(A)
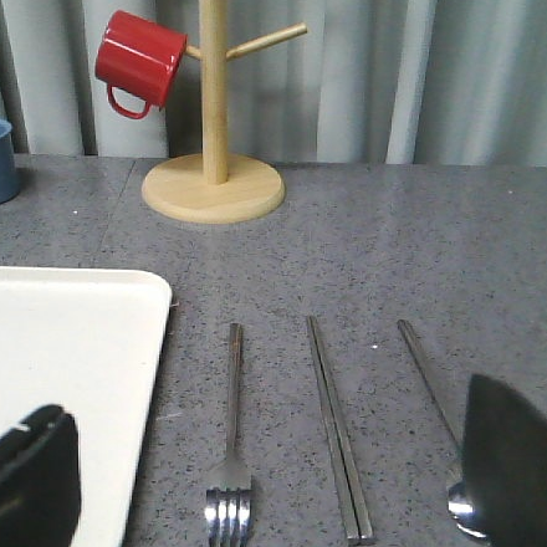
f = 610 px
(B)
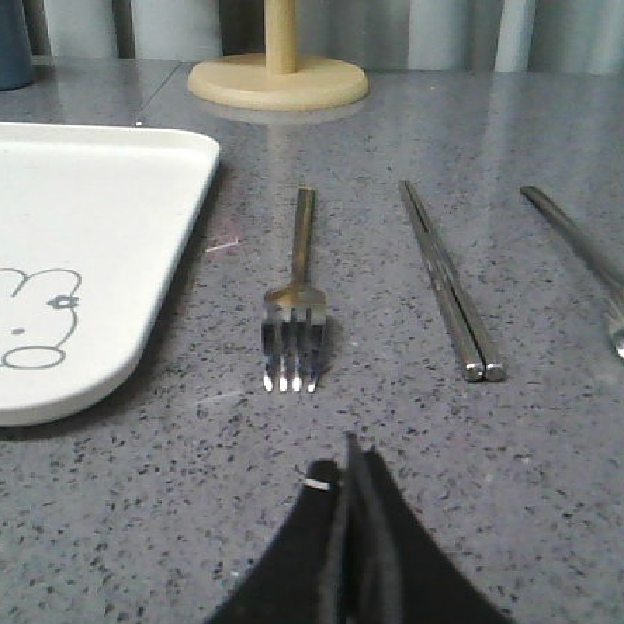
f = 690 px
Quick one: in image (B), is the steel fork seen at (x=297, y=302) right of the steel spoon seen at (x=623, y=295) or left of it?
Left
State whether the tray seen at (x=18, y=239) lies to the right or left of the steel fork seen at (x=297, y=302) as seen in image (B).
Left
